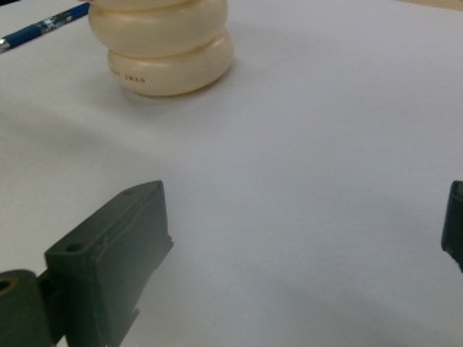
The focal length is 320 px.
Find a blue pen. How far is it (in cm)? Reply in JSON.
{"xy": [38, 26], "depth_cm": 35.2}
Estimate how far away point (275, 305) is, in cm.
13.0
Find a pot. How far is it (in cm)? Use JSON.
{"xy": [162, 44], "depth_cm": 21.2}
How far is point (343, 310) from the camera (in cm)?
12.7
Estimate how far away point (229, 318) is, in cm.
12.7
